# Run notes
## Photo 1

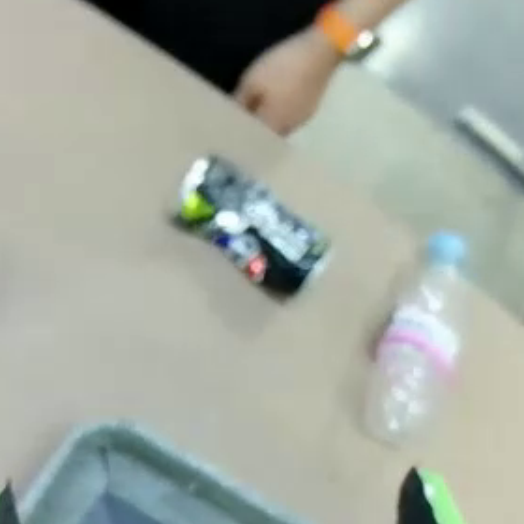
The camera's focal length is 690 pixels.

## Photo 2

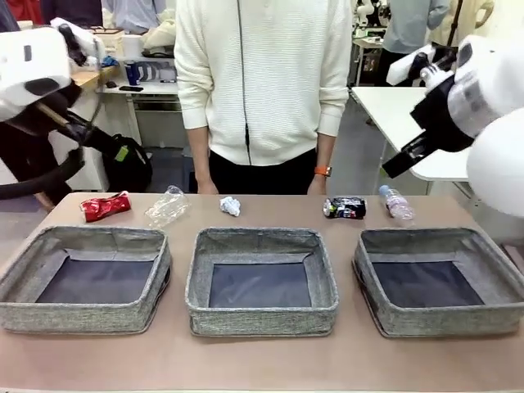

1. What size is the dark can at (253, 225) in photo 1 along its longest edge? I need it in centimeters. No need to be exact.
~11 cm
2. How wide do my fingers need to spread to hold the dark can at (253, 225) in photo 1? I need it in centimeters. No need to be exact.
~6 cm
